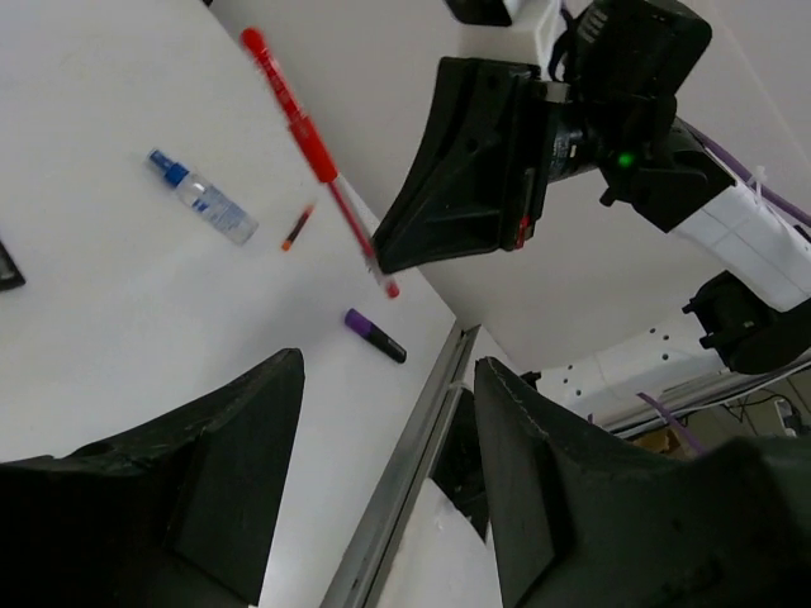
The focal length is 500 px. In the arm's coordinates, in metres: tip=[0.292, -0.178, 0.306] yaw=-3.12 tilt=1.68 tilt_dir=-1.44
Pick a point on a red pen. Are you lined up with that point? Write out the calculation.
Red pen: at (302, 127)
Where the gripper would land if it went straight down: (44, 598)
Gap right in the picture ≈ -0.049 m, ignoring height (the point only appears right of the landing spot because of the viewpoint)
Gap up in the picture ≈ 0.096 m
Picture right, in the arm's axes = (cos(yaw), sin(yaw)) = (cos(-3.12), sin(-3.12)) = (-1.000, -0.022)
Picture up, in the arm's axes = (-sin(yaw), cos(yaw)) = (0.022, -1.000)
Move = gap right × picture right + gap up × picture up = -0.049 × (-1.000, -0.022) + 0.096 × (0.022, -1.000) = (0.051, -0.095) m
New position = tip + move = (0.292, -0.178) + (0.051, -0.095) = (0.343, -0.273) m
Distance to move = √(0.051² + (-0.095)²) = 0.108 m
Lined up (within 0.02 m)? 0.108 ≥ 0.02, so no
